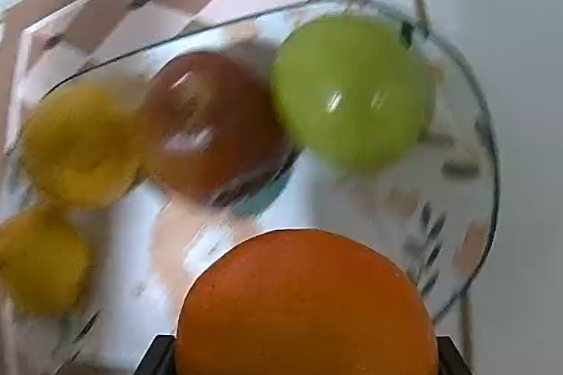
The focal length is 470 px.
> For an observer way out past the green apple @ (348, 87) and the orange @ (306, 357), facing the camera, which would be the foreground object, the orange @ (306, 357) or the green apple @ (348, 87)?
the green apple
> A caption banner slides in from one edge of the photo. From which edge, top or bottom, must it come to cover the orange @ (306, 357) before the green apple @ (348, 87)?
bottom
